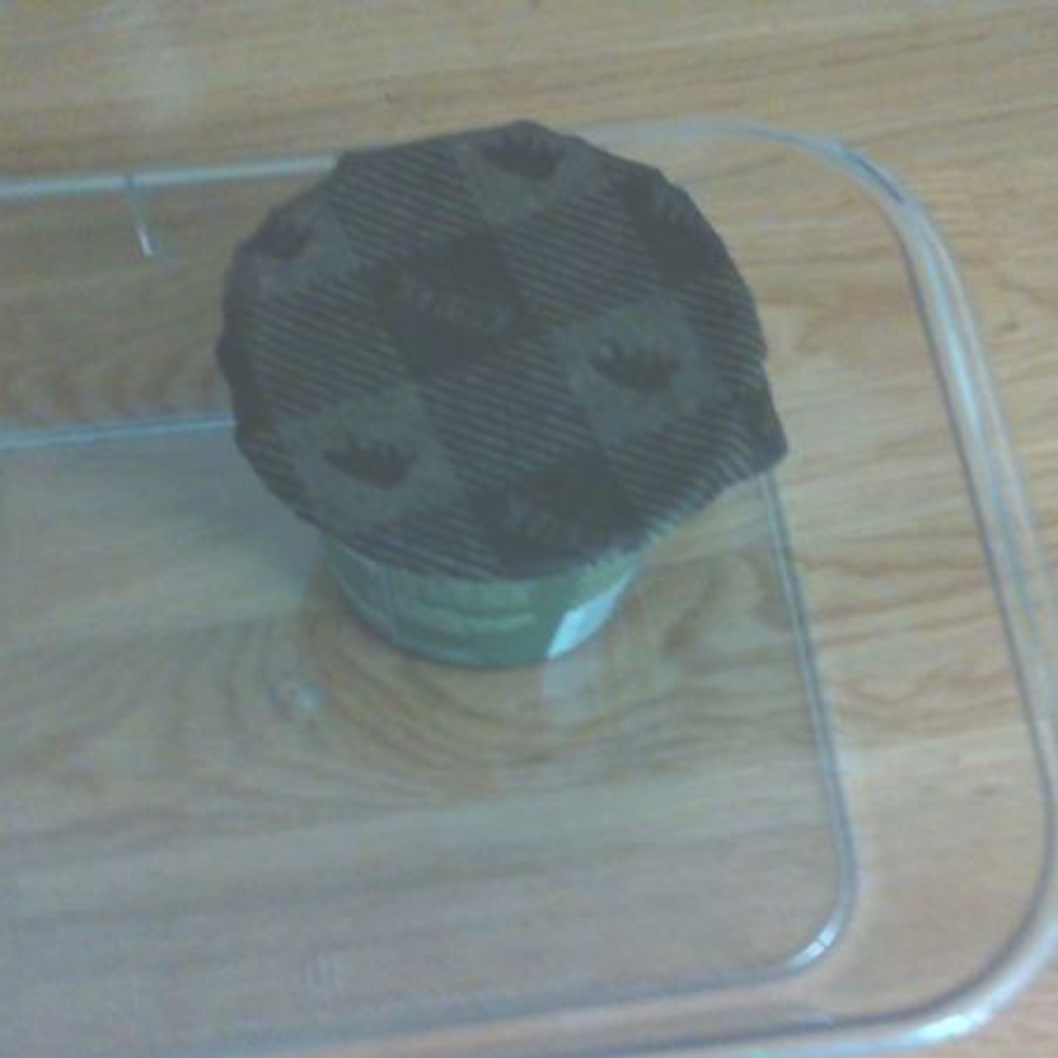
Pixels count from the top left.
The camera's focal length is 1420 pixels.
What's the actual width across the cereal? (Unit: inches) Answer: 3.6in.
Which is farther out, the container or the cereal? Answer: The container.
